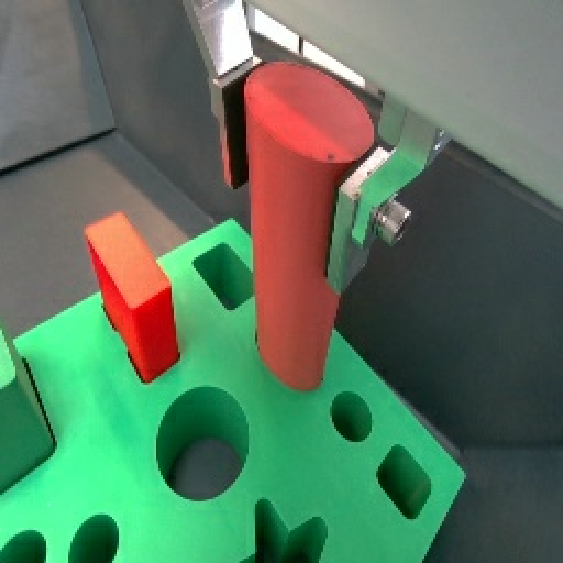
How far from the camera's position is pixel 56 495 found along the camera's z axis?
170 millimetres

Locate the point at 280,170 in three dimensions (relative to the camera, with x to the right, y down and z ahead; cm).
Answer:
(0.2, -2.9, 11.8)

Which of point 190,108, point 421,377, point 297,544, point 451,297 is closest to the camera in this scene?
point 297,544

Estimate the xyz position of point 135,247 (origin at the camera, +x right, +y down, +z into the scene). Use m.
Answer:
(-0.082, -0.015, 0.201)

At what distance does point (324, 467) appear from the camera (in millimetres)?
196

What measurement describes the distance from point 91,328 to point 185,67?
0.761 ft

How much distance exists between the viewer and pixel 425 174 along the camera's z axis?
0.243 m

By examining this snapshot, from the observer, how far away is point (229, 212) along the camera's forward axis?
0.362 meters

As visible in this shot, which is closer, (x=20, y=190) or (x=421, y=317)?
(x=421, y=317)

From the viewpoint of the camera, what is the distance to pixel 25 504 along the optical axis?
0.548ft

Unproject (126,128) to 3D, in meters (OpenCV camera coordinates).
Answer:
(-0.196, -0.152, 0.451)

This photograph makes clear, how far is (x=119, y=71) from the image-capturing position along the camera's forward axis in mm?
434

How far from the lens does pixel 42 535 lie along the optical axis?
162 millimetres

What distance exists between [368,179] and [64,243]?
0.330m

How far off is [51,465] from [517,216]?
290mm

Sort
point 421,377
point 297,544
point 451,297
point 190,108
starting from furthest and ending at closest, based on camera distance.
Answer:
point 190,108 > point 421,377 > point 451,297 > point 297,544

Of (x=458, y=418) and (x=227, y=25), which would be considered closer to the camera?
(x=227, y=25)

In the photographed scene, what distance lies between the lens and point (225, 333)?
0.239 metres

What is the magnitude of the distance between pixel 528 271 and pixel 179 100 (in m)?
0.341

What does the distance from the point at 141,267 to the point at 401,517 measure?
177 millimetres

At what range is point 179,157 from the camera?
0.394 metres

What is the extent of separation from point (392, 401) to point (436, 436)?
72 millimetres

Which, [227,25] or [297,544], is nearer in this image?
[227,25]
